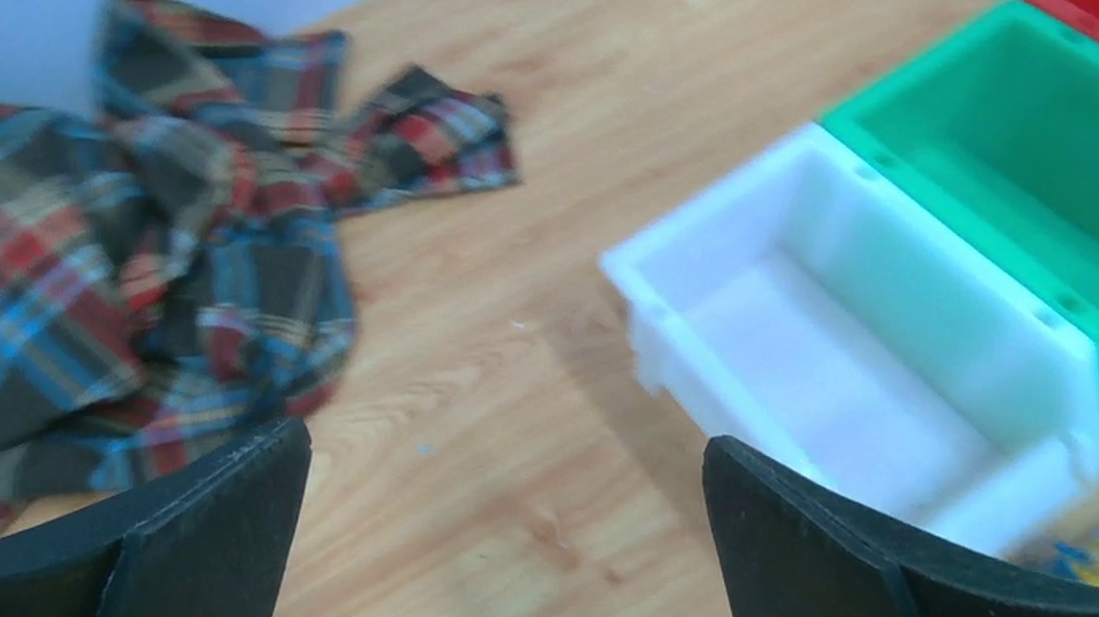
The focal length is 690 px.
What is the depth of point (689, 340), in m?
0.272
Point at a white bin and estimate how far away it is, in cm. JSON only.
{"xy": [839, 340], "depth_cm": 34.2}
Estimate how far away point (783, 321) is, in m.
0.351
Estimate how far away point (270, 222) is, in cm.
38.4
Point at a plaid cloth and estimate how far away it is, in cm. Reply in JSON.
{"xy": [88, 305], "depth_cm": 35.0}
